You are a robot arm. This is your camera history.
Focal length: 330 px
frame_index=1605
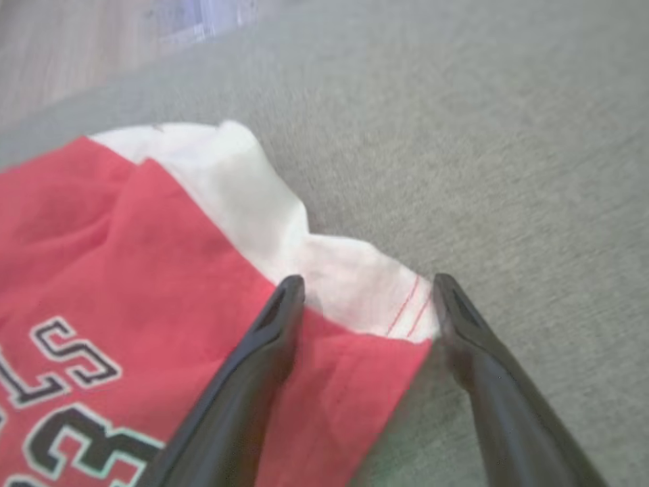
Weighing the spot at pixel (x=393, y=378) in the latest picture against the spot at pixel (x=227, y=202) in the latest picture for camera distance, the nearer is the spot at pixel (x=393, y=378) in the latest picture.
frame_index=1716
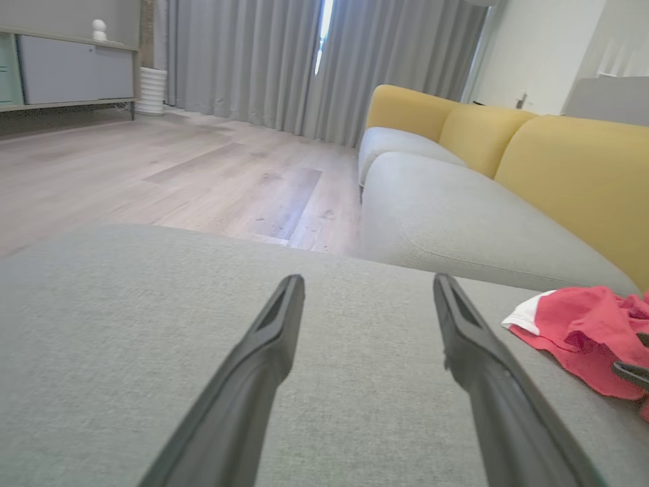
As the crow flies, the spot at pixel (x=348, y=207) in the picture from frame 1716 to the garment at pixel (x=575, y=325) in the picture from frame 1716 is 152.8 cm.
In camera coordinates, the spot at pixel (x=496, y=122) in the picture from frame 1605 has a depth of 14.5 cm.
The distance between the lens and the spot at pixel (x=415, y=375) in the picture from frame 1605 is 10.7 cm.
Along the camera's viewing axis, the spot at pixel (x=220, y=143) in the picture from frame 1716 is 251.5 cm out.
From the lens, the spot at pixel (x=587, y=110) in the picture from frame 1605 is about 13.6 cm away.
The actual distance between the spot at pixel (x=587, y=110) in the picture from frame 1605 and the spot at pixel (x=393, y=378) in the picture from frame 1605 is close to 14.6 cm.
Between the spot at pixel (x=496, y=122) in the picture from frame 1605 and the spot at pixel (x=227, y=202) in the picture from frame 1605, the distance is 12.2 cm.
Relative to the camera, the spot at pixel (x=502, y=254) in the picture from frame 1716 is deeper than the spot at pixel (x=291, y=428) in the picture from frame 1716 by 41.5 cm.
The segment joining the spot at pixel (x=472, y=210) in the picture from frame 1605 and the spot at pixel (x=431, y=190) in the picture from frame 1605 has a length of 1.9 cm.
